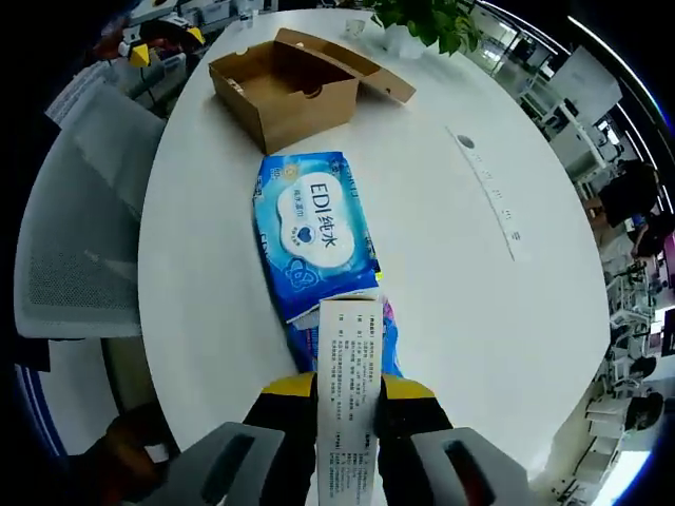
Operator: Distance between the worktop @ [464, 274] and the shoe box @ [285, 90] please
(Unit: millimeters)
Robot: 459 mm
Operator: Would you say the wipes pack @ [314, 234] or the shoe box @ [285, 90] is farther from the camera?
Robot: The shoe box
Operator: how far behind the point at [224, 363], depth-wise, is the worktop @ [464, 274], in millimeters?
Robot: 70 mm
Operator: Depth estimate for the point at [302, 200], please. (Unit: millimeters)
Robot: 224 mm
